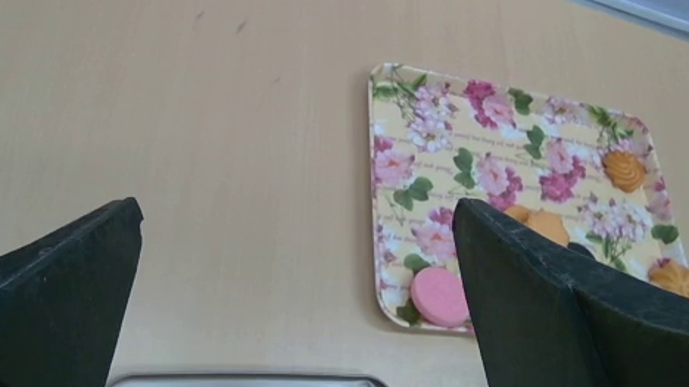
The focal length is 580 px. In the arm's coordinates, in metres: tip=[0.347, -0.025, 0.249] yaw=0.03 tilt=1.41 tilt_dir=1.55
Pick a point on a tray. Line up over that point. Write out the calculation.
Tray: at (492, 155)
Going straight down, the gripper lands at: (183, 358)
Offset right in the image: about 0.237 m
Offset up in the image: about 0.174 m
Image right, in the arm's axes = (cos(yaw), sin(yaw)) = (cos(0.03), sin(0.03)) = (1.000, 0.030)
Image up, in the arm's axes = (-sin(yaw), cos(yaw)) = (-0.030, 1.000)
Move = offset right * image right + offset up * image up = 0.237 * (1.000, 0.030) + 0.174 * (-0.030, 1.000) = (0.232, 0.181) m
Goal = tip + move = (0.347, -0.025) + (0.232, 0.181) = (0.579, 0.156) m
Distance to move = sqrt(0.232^2 + 0.181^2) = 0.294 m
Lined up to begin with (within 0.02 m)? 0.294 >= 0.02, so no
